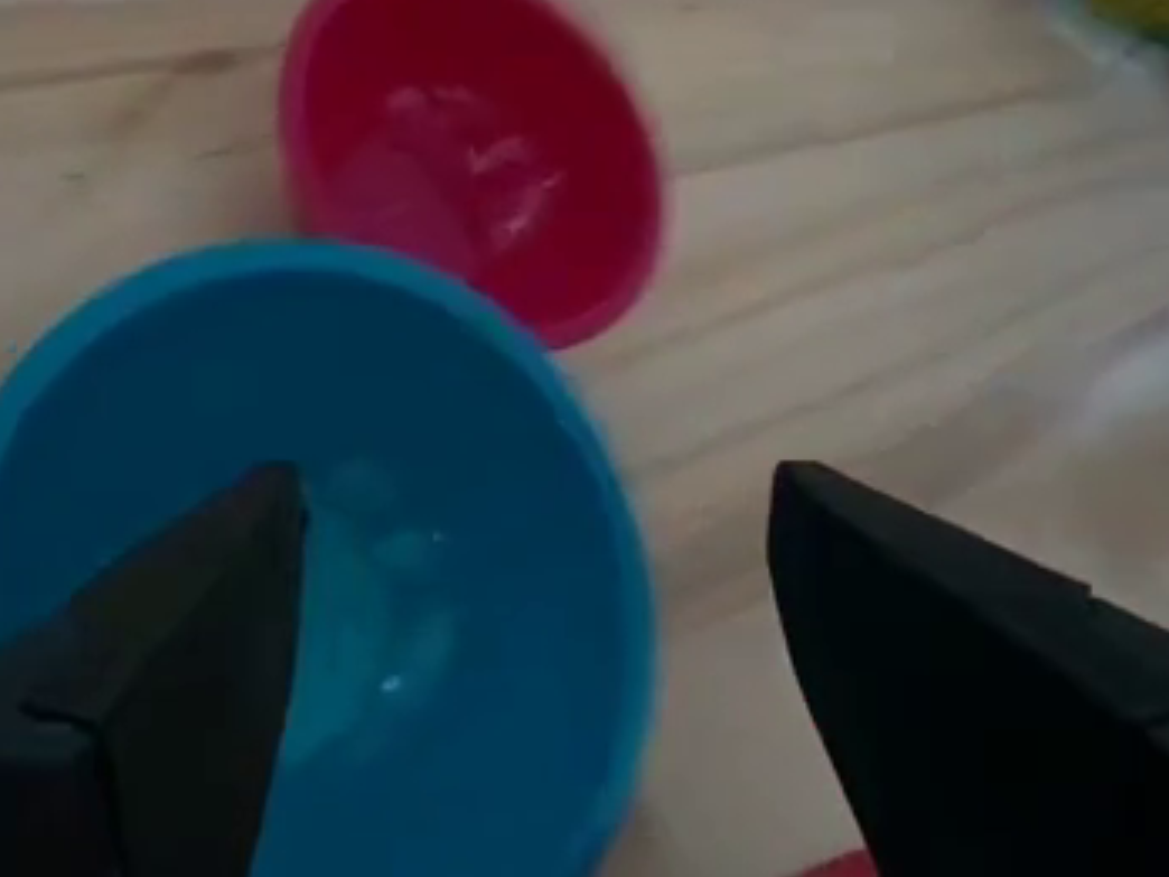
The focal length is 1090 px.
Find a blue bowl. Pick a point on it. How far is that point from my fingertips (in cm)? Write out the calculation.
Where the fingertips would meet: pixel (555, 514), depth ~ 11.0 cm
Blue bowl: pixel (300, 351), depth ~ 25.4 cm
Forward = object depth - fingertip depth = 25.4 - 11.0 = 14.4 cm
Right of the fingertips ~ -4.6 cm
Down from the fingertips ~ -1.3 cm
Distance = sqrt(forward**2 + right**2 + down**2) = sqrt(14.4**2 + (-4.6)**2 + (-1.3)**2) = 15.2 cm
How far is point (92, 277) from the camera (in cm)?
28.0
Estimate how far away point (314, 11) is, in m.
0.281
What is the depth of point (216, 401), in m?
0.254
